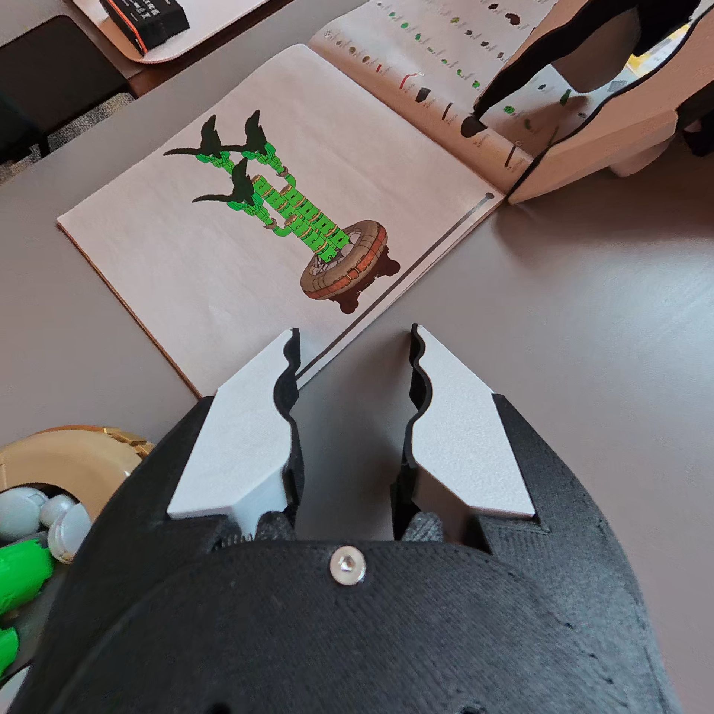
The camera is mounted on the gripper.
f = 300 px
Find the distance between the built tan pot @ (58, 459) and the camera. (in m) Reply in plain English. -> 0.09 m.
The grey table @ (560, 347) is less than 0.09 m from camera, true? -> no
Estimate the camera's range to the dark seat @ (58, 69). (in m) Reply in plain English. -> The dark seat @ (58, 69) sits about 0.21 m away.
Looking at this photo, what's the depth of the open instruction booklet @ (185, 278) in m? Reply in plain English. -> About 0.17 m.
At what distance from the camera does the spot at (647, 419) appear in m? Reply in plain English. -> I'd say 0.14 m.
